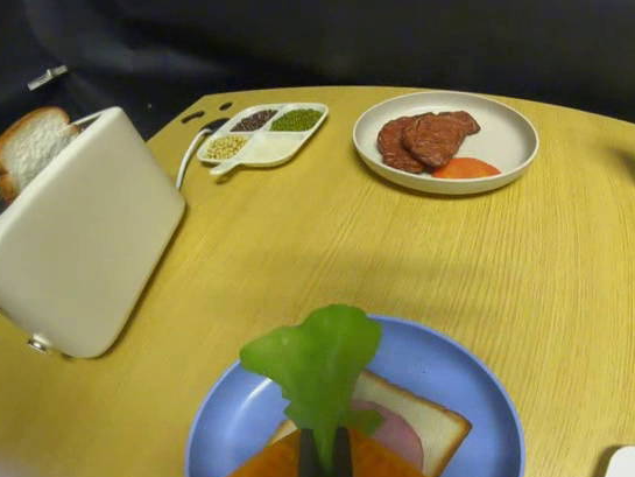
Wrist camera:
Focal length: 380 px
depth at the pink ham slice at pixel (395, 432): 18.6 centimeters
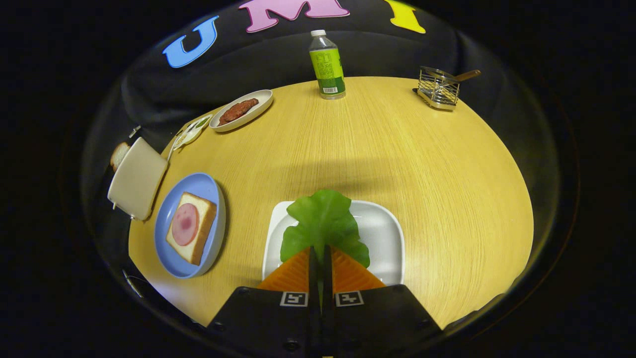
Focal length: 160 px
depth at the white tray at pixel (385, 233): 15.7 centimeters
